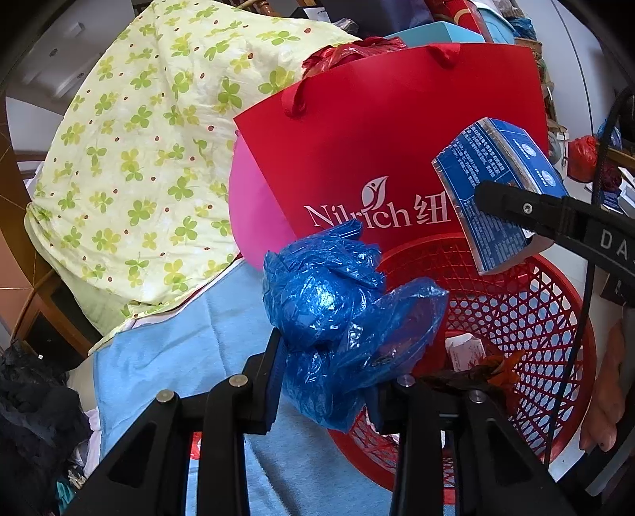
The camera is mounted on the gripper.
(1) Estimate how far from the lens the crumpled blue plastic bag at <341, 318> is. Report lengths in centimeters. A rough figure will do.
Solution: 10 centimeters
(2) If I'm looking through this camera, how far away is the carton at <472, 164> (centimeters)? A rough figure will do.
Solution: 12 centimeters
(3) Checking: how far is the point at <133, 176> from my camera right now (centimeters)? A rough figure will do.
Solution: 70 centimeters
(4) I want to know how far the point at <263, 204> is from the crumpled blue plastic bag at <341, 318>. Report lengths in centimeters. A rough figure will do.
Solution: 35 centimeters
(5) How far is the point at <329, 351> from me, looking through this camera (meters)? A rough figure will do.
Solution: 0.10 meters
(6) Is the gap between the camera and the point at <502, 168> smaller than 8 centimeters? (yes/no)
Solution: no
